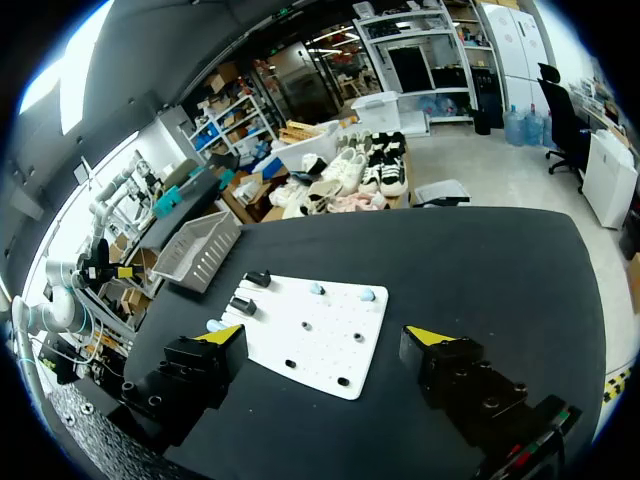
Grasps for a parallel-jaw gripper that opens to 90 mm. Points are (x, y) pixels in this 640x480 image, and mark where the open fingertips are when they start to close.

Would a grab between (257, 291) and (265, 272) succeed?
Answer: Yes

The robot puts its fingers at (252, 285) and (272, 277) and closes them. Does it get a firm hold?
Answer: No

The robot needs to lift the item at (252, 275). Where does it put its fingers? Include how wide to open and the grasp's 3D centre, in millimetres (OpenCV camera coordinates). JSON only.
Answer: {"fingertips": [[260, 294], [271, 270]], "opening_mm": 55, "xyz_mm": [-108, 58, 378]}

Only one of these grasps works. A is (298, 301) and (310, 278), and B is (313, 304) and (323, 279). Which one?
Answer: B

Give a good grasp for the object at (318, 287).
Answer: [[314, 302], [322, 282]]

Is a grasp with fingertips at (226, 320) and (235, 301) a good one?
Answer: No

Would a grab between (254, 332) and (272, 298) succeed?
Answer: No

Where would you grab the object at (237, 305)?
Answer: [[234, 322], [259, 295]]

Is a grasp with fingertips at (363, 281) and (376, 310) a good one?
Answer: Yes

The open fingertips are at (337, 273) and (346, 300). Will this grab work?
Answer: No

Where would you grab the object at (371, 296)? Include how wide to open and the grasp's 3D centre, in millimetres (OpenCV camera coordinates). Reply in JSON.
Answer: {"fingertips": [[354, 302], [381, 289]], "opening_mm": 40, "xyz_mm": [60, 63, 284]}

